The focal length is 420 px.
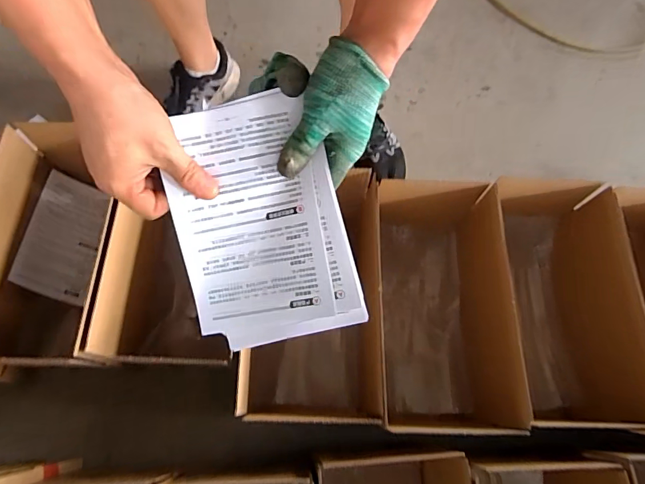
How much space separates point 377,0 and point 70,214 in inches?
25.15

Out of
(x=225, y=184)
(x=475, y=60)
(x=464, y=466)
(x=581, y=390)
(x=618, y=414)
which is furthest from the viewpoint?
(x=475, y=60)

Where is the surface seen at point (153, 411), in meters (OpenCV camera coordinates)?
(-0.272, 0.273, 0.680)

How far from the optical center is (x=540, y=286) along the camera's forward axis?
78.0cm

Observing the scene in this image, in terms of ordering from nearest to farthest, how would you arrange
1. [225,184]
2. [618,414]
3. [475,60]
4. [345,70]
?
1. [345,70]
2. [225,184]
3. [618,414]
4. [475,60]

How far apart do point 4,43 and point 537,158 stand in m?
1.201

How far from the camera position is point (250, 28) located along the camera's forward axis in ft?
3.248

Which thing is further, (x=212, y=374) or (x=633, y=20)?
(x=633, y=20)

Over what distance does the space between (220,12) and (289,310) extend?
2.810 feet

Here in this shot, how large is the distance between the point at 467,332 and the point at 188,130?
54.0cm

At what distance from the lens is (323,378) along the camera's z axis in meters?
0.711

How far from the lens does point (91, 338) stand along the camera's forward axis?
1.710 ft

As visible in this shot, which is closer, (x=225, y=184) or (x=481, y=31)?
(x=225, y=184)

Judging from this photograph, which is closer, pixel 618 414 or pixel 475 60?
pixel 618 414

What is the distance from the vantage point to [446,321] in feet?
2.446

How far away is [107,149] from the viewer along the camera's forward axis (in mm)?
332

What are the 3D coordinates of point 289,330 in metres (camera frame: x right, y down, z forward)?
(-0.031, 0.084, 0.402)

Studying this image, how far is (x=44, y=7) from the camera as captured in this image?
294 millimetres

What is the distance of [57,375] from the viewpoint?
70.0 centimetres

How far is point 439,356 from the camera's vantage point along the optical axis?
73.1 centimetres

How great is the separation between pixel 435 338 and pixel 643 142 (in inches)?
28.50

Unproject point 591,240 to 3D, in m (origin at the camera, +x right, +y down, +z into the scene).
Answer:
(0.430, -0.002, 0.675)

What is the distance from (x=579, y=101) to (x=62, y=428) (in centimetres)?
124.7
